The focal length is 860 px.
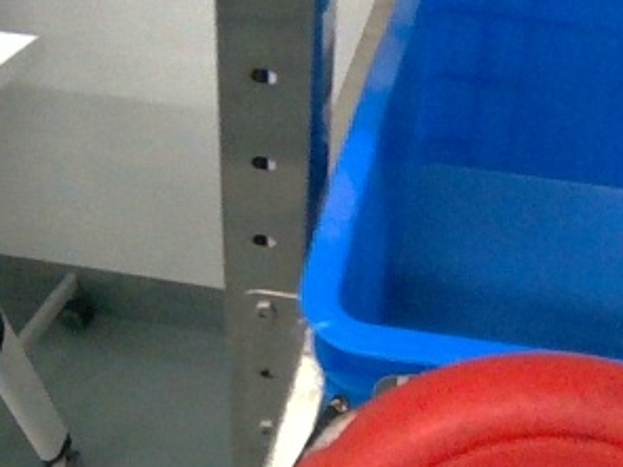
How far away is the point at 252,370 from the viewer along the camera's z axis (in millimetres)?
549

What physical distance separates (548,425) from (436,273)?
0.478m

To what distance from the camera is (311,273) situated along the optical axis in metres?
0.330

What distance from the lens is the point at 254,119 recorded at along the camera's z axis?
0.447 metres

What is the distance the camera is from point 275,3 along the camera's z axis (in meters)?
0.408

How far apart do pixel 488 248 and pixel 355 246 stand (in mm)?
216

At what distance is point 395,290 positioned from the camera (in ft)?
1.750

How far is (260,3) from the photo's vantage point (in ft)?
1.344

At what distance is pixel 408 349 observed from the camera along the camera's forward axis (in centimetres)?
30.4

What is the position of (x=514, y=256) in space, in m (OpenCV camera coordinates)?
(0.134, 0.016, 0.554)

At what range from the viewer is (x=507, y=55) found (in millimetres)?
555

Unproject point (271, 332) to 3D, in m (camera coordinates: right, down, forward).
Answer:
(-0.024, 0.061, 0.526)

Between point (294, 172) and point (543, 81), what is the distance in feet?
0.674

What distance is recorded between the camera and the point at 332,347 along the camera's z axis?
310mm

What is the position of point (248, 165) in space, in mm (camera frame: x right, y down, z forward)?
(-33, -36, 465)
